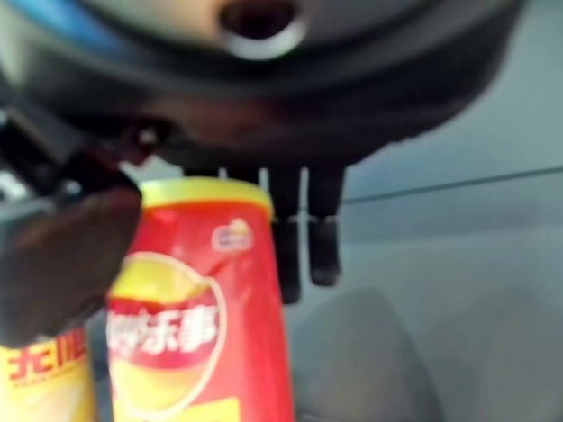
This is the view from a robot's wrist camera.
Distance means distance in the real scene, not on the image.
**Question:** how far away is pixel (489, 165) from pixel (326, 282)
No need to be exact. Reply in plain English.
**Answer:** Straight line: 13 cm.

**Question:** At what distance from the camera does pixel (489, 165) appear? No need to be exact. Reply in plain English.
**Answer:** Its depth is about 17 cm.

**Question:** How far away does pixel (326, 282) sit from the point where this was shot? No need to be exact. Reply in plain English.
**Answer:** Maybe 12 cm.

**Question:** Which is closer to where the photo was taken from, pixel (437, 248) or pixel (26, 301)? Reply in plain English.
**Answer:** Pretty sure it's pixel (26, 301).

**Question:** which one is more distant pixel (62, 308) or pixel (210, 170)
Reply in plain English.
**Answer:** pixel (210, 170)

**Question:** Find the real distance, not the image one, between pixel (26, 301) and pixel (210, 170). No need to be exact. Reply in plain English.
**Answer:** I'd say 6 cm.

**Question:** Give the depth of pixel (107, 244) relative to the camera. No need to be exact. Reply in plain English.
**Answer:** About 7 cm.

